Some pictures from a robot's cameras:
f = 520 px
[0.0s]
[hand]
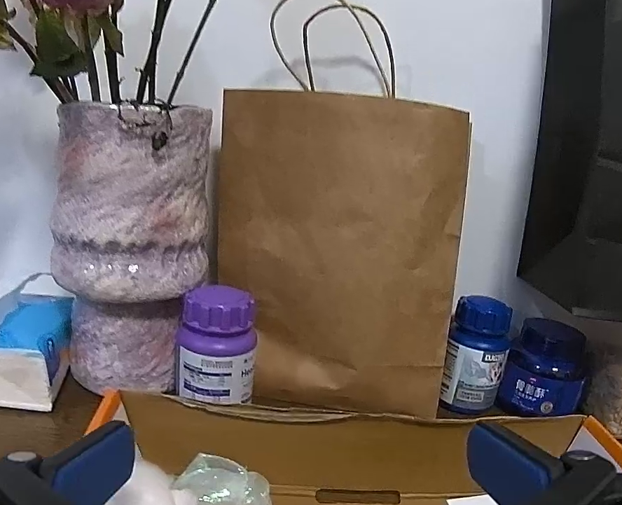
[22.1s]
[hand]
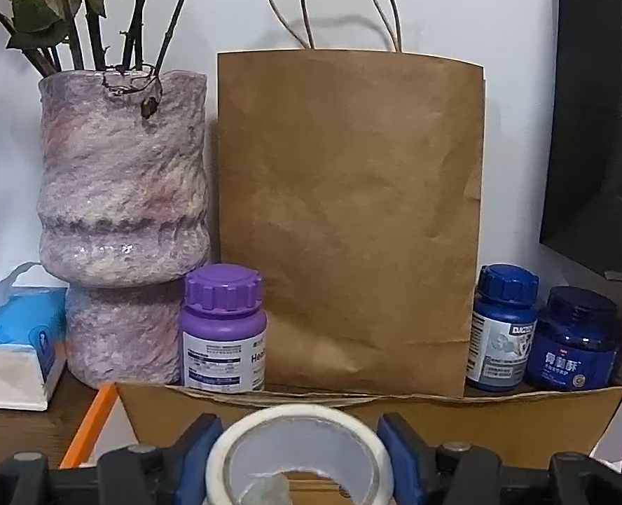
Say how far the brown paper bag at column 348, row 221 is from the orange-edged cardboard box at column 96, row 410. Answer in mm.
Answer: 218mm
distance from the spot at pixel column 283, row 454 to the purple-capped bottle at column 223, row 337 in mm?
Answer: 207mm
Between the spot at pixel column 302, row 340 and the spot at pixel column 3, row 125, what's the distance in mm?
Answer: 347mm
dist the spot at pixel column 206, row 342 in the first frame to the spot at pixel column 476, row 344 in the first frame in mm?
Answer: 233mm
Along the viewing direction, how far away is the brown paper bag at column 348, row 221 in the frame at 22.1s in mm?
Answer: 374mm
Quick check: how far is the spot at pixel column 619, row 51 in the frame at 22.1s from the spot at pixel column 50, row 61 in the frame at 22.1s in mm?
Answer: 404mm
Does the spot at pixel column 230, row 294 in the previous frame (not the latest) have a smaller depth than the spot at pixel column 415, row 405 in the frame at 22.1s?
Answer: No
